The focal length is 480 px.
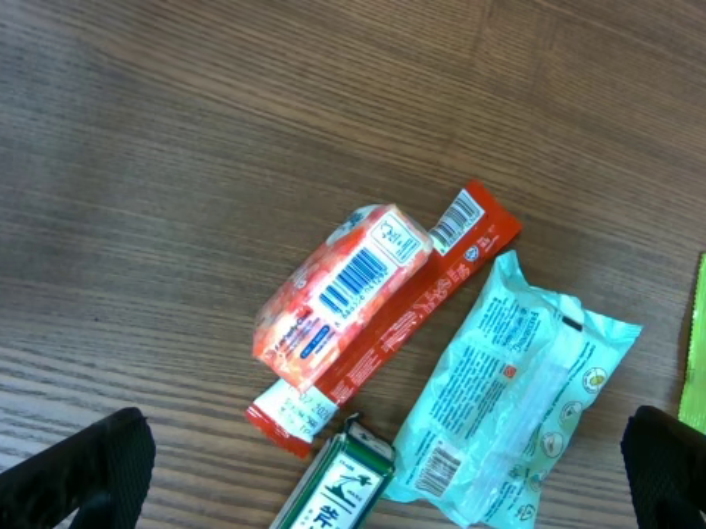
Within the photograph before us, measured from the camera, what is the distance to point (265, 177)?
0.217 m

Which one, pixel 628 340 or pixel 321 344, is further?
pixel 628 340

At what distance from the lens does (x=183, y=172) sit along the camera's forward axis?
0.211 metres

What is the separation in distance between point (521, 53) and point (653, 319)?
16.3cm

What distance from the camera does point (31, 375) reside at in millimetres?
206

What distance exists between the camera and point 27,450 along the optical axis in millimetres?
207

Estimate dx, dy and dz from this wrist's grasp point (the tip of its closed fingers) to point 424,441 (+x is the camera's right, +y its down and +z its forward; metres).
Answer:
(0.027, 0.049, 0.126)

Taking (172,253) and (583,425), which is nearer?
(172,253)

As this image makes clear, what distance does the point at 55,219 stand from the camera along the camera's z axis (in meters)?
0.204

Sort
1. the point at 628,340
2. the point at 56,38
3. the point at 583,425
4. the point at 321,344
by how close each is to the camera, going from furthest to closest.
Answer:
the point at 583,425 → the point at 628,340 → the point at 56,38 → the point at 321,344

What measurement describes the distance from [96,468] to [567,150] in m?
0.241

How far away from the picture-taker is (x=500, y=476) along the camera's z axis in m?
0.211

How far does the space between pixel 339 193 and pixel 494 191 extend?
0.258 feet

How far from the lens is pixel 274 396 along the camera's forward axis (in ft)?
0.713

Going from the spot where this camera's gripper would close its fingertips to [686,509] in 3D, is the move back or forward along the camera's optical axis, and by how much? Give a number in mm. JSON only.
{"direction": "back", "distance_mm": 19}

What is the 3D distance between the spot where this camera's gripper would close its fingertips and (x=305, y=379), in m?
0.079

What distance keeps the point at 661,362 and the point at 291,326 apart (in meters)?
0.219

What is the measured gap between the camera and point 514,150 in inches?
9.29

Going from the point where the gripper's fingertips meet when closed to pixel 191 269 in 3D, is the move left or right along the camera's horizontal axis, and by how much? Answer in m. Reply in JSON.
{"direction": "left", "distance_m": 0.076}

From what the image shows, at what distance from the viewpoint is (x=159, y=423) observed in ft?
0.706

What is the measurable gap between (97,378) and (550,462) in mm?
206

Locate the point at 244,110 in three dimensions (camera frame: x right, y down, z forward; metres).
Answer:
(-0.047, -0.067, 0.214)

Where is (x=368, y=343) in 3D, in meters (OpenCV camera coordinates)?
(0.007, 0.036, 0.217)

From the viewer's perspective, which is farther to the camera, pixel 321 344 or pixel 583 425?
pixel 583 425

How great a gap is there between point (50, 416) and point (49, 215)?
8.4cm

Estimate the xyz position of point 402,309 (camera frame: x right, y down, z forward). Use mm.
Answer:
(23, 21, 220)

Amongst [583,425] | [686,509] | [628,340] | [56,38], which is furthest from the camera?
[583,425]
